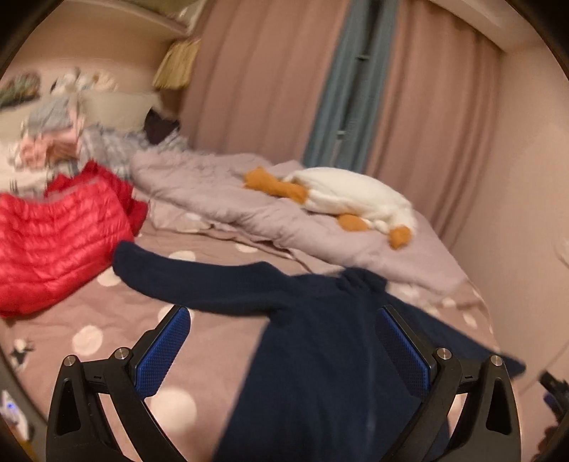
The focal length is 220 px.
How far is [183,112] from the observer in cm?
129.6

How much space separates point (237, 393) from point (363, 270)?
1.497 feet

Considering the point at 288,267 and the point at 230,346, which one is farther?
the point at 288,267

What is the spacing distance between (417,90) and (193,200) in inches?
57.62

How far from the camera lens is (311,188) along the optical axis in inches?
31.31

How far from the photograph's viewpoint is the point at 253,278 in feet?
1.667

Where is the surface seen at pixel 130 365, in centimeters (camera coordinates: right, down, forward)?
(-5.7, 4.5, 5.8)

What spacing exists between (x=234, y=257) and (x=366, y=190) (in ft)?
1.826

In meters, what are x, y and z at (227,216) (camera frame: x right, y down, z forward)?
(-0.182, -0.090, 0.693)

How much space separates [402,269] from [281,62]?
1.390m

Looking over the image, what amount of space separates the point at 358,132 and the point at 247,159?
28.02 inches

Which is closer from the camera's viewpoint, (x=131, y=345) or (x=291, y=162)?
(x=131, y=345)

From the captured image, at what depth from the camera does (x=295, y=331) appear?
0.399 meters

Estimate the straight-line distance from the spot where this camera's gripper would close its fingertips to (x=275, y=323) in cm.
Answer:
30.8

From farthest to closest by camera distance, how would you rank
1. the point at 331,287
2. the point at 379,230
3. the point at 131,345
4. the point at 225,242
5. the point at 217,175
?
1. the point at 217,175
2. the point at 379,230
3. the point at 225,242
4. the point at 331,287
5. the point at 131,345

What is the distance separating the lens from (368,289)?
21.23 inches

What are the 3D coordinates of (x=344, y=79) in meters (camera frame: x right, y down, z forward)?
(0.375, -1.026, 1.048)

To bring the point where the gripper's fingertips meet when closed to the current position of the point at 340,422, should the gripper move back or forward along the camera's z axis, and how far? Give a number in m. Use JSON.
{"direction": "forward", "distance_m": 0.113}

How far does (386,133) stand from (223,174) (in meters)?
1.010

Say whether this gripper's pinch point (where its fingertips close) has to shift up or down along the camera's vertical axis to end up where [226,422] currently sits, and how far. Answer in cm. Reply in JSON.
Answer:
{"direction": "down", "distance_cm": 20.9}

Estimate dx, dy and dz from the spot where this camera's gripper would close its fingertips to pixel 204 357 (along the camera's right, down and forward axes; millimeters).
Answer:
(-129, 148, 177)

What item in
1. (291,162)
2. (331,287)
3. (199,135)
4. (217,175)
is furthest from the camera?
(199,135)

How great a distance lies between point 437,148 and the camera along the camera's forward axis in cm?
110.1

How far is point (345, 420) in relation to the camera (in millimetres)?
247

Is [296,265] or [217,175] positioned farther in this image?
[217,175]

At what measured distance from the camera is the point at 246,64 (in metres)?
1.094

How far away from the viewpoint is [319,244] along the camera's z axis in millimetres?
621
